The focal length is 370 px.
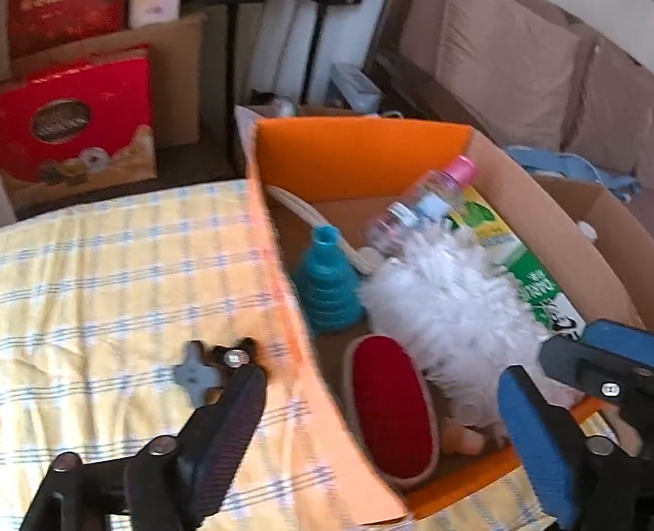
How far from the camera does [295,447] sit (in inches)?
8.19

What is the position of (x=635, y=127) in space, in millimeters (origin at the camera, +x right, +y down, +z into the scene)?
(1106, -536, 931)

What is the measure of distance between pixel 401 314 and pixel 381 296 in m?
0.02

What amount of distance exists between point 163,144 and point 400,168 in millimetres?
522

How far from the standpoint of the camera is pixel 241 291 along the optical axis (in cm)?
27.9

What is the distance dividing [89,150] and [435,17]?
81.6cm

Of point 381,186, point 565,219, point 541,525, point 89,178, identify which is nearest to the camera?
point 541,525

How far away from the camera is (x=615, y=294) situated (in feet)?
0.74

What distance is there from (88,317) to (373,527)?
24.9 centimetres

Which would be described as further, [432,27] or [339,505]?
[432,27]

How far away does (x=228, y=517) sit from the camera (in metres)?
0.17

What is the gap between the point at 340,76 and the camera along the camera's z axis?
3.006 feet

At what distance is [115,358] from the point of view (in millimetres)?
226

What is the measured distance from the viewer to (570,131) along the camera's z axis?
36.58 inches

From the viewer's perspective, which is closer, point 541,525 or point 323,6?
point 541,525

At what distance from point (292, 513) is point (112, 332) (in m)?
0.18

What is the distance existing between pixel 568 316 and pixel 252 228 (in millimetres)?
280

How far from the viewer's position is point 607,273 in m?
0.23

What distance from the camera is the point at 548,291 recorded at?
261 millimetres

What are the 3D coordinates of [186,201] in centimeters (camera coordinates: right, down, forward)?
(-13.5, -6.1, 33.3)

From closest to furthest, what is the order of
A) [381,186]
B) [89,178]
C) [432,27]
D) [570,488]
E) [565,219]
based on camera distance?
[570,488] < [565,219] < [381,186] < [89,178] < [432,27]

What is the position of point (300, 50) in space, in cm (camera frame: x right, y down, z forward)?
(-8.9, -58.6, 88.4)
